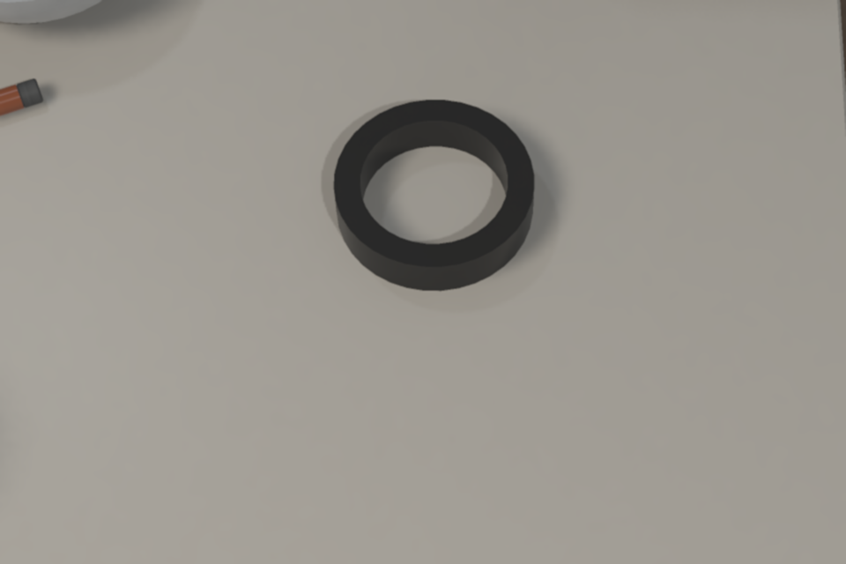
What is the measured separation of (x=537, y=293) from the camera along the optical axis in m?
0.880

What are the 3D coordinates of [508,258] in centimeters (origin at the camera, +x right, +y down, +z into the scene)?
(4.4, -1.2, 88.6)

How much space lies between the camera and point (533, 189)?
2.898 ft

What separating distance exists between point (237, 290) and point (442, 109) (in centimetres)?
14.4

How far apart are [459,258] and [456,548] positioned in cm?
14.7

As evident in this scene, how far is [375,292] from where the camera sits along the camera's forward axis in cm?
88.3

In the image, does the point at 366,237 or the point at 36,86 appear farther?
the point at 36,86

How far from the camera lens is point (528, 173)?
88.8 cm

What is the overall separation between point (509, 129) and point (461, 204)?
0.046 meters

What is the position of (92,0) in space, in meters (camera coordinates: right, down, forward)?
(-0.179, -0.153, 0.939)

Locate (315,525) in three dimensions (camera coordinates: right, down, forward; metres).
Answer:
(-0.051, 0.115, 0.819)

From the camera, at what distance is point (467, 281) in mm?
879

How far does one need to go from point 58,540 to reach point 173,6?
32.4cm

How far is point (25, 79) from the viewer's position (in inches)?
37.66

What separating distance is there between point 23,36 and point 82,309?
184mm

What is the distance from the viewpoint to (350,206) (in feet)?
2.889

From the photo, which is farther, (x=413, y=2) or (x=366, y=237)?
(x=413, y=2)

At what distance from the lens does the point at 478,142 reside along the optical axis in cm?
91.0

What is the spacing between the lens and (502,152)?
89.5 cm

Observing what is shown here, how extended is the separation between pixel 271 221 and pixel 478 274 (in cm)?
11.5
